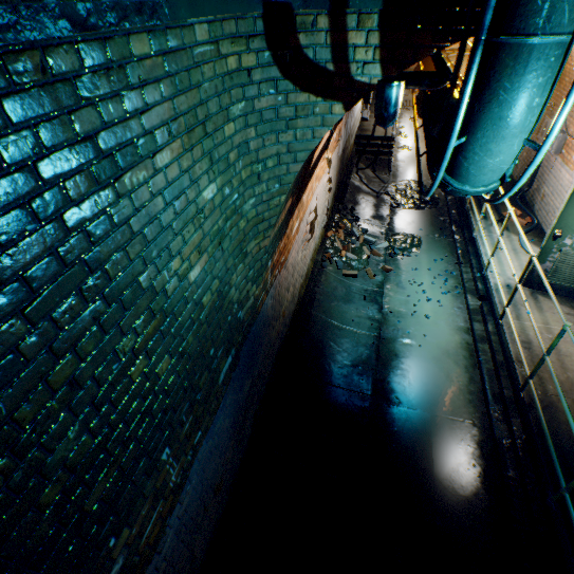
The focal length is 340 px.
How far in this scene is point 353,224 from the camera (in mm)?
8743

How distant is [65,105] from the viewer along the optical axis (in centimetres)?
112

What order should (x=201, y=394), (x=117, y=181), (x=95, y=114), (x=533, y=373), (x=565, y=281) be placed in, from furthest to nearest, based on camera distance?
1. (x=565, y=281)
2. (x=533, y=373)
3. (x=201, y=394)
4. (x=117, y=181)
5. (x=95, y=114)

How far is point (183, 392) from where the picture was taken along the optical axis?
89.7 inches

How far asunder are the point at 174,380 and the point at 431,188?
7.14ft

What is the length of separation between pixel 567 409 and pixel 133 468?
3905 mm

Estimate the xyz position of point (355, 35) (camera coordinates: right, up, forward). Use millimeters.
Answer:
(470, 1721, 2197)

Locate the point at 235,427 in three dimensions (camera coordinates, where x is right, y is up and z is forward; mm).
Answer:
(-512, -1388, 3475)

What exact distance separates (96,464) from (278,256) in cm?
272

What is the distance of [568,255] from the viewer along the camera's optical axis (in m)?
5.06

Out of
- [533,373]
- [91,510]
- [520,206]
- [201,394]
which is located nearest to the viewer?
[91,510]

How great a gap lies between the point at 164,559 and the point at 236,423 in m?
1.22

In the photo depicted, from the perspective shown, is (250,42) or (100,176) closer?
(100,176)

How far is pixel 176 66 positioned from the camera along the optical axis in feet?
5.34

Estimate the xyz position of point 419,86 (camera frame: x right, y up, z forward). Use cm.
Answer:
(121, 185, 297)

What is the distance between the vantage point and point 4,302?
1053 mm

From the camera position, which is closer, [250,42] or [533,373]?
[250,42]

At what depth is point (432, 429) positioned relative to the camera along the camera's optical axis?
5030 millimetres

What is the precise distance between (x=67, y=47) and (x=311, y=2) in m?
1.72

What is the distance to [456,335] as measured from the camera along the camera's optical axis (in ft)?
20.6

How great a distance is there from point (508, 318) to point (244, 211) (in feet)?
14.1

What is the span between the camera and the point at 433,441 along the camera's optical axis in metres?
4.91

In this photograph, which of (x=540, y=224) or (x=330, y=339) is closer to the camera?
(x=330, y=339)
